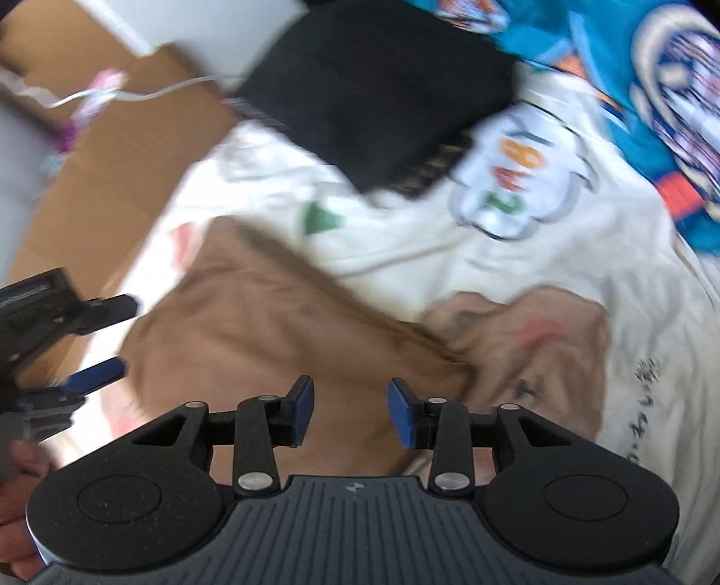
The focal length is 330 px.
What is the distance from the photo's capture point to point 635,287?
21.3 centimetres

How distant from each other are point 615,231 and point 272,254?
0.33 m

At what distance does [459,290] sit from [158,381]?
0.35m

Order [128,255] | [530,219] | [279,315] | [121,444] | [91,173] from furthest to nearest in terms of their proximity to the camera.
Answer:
[128,255] → [91,173] → [279,315] → [530,219] → [121,444]

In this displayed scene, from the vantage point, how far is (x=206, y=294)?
1.157 ft

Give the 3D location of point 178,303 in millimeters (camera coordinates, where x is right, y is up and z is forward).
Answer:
(-208, 3, 357)

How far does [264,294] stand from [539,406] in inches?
10.43

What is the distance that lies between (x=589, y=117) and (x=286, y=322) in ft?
1.30

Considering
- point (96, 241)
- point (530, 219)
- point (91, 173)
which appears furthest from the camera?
point (96, 241)

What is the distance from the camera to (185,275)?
355 millimetres

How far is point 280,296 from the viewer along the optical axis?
0.31m

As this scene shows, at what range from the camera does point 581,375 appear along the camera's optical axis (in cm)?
21.9

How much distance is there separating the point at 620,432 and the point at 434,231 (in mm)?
246

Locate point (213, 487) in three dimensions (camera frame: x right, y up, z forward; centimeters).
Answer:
(-2.7, -3.4, 5.2)

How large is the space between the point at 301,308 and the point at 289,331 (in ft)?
0.08

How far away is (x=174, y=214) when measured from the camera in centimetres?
47.2

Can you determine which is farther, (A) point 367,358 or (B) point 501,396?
(A) point 367,358

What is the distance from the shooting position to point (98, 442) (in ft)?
1.36

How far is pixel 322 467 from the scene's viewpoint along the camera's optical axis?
25.6 centimetres

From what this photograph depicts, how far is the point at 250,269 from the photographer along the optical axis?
1.074 ft

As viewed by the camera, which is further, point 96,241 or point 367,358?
point 96,241

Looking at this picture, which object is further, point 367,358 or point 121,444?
point 367,358

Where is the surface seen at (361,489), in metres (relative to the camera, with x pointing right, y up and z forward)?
(0.001, -0.034, 0.055)
